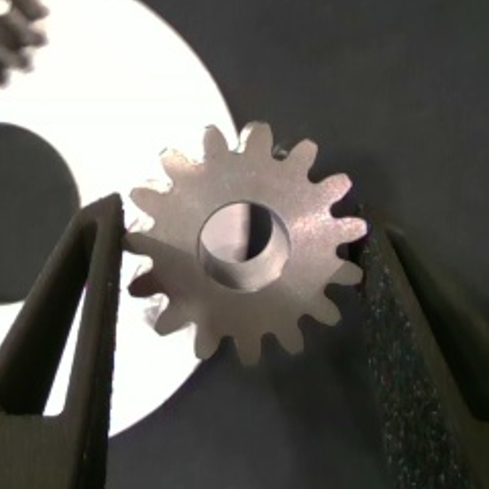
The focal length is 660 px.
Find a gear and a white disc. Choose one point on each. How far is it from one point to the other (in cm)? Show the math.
Gear: at (243, 300), depth ≈ 11.3 cm
White disc: at (115, 96), depth ≈ 17.5 cm
Gap in the image plane ≈ 5.6 cm
Depth gap = 17.5 - 11.3 = 6.2 cm
Straight-line distance = √(gap in the image plane² + depth gap²) = √(5.6² + 6.2²) = 8.4 cm
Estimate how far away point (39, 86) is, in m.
0.176
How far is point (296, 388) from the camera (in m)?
0.186
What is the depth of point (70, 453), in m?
0.072
